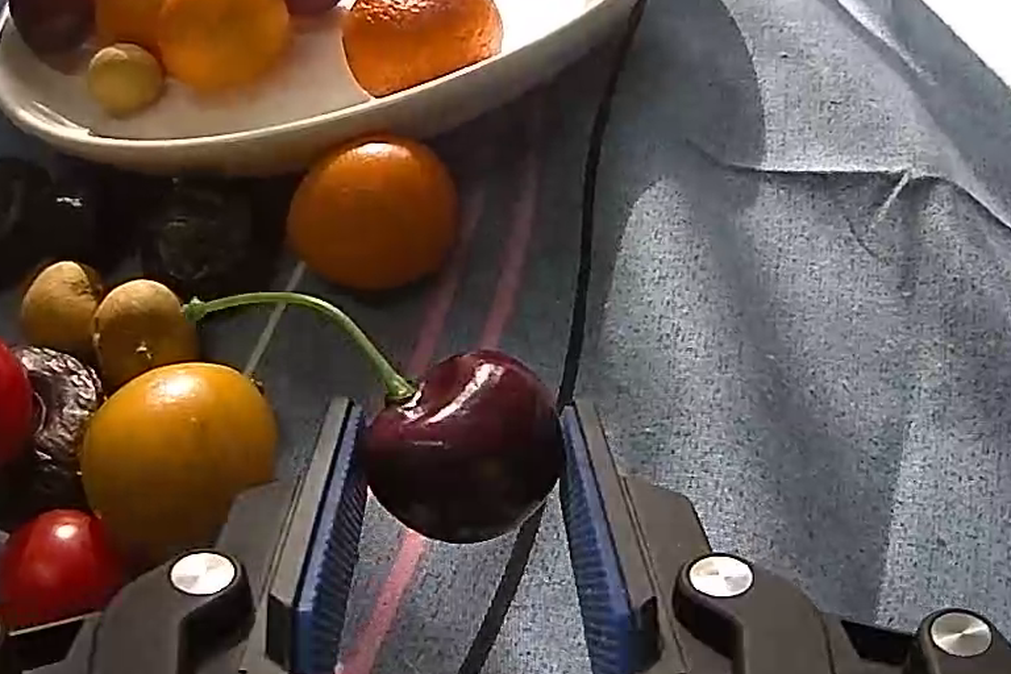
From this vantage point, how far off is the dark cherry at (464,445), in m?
It's about 0.108 metres away.
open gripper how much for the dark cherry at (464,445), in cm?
Roughly 2.9 centimetres.
